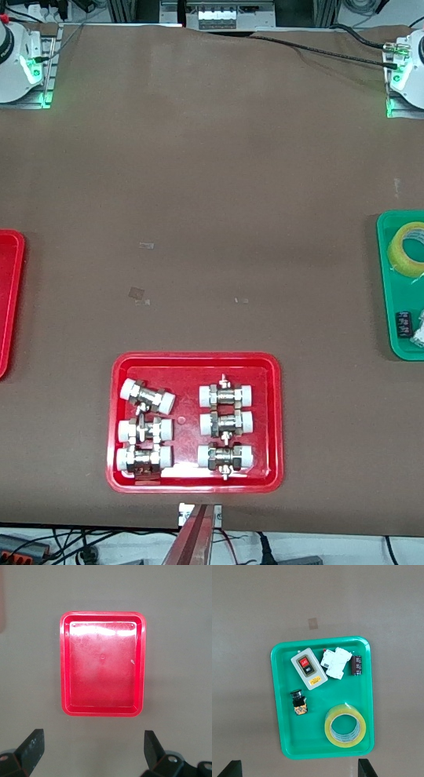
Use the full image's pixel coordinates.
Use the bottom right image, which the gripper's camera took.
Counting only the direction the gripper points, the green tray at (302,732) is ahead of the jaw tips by 41 cm.
